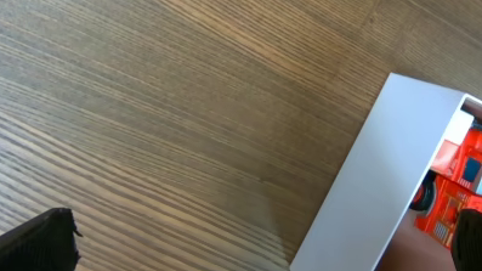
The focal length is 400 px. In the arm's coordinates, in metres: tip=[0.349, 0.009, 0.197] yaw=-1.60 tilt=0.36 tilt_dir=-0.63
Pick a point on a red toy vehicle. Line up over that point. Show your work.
Red toy vehicle: at (475, 180)
Going straight down, the gripper lands at: (207, 89)
Gap right in the picture ≈ 0.193 m
Gap up in the picture ≈ -0.063 m
Picture right, in the arm's axes = (cos(yaw), sin(yaw)) = (cos(-1.60), sin(-1.60)) = (-0.029, -1.000)
Picture up, in the arm's axes = (-sin(yaw), cos(yaw)) = (1.000, -0.029)
Move = gap right · picture right + gap up · picture up = 0.193 · (-0.029, -1.000) + (-0.063) · (1.000, -0.029) = (-0.069, -0.191) m
New position = tip + move = (0.349, 0.009) + (-0.069, -0.191) = (0.280, -0.182) m
Distance to move = √((-0.069)² + (-0.191)²) = 0.203 m
Lined up to begin with (within 0.02 m)? 0.203 ≥ 0.02, so no
